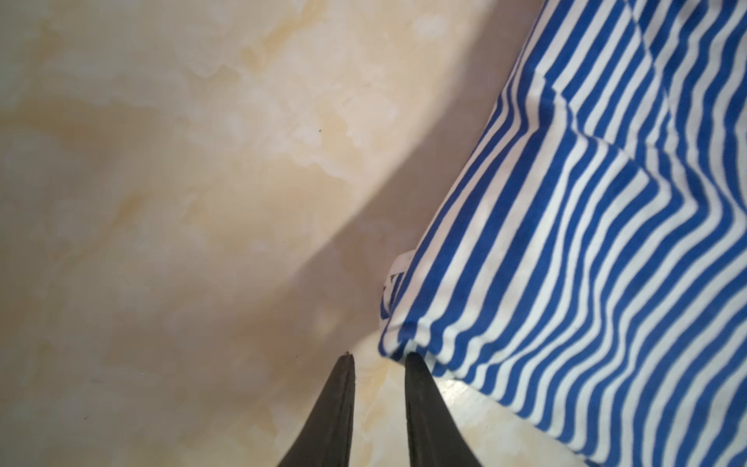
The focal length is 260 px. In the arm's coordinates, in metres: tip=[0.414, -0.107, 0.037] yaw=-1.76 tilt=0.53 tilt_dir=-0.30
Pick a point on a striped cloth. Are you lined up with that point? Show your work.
Striped cloth: pixel (566, 294)
Where the gripper would land: (371, 346)
Gap right in the image ≈ 0.076 m
Gap up in the image ≈ 0.026 m
Image right, in the arm's axes = (cos(yaw), sin(yaw)) = (cos(-1.76), sin(-1.76)) = (-0.188, -0.982)
Image up, in the arm's axes = (-sin(yaw), cos(yaw)) = (0.982, -0.188)
Move = gap right · image right + gap up · image up = 0.076 · (-0.188, -0.982) + 0.026 · (0.982, -0.188) = (0.011, -0.080) m
Goal = tip + move = (0.414, -0.107) + (0.011, -0.080) = (0.425, -0.187) m
Distance to move = √(0.011² + (-0.080)²) = 0.081 m
Lined up (within 0.02 m)? 0.081 ≥ 0.02, so no
